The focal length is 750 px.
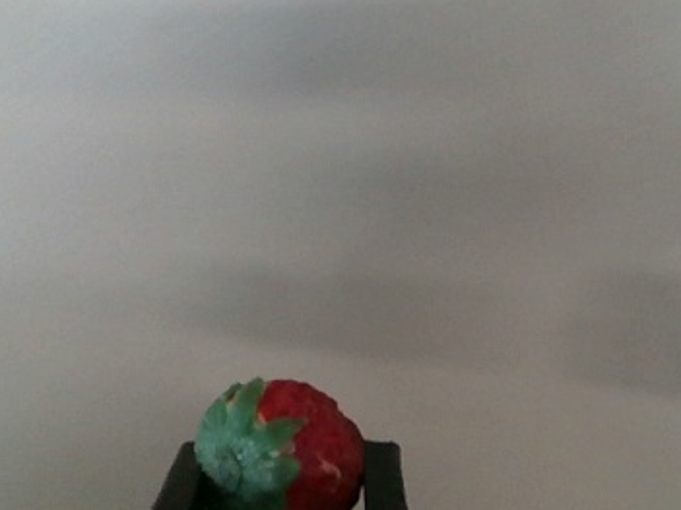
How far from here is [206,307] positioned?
291 mm

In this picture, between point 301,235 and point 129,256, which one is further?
point 129,256

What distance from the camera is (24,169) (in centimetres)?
30.8

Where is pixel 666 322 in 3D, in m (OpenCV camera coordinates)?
(0.097, 0.020, 0.224)

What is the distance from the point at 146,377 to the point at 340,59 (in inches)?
6.32

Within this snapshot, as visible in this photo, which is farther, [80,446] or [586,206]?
[80,446]

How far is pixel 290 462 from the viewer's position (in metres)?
0.144

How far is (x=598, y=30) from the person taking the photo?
0.205 metres

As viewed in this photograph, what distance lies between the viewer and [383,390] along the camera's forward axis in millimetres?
271

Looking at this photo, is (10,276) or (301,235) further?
(10,276)

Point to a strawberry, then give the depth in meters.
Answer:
(280, 468), 0.144 meters

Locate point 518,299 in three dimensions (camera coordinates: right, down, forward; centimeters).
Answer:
(5.7, 1.4, 24.0)

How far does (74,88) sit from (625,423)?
229 millimetres

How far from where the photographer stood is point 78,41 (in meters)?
0.276

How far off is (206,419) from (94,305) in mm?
178

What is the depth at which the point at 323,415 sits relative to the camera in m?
0.152

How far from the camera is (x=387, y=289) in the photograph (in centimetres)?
25.8

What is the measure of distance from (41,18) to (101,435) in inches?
7.11
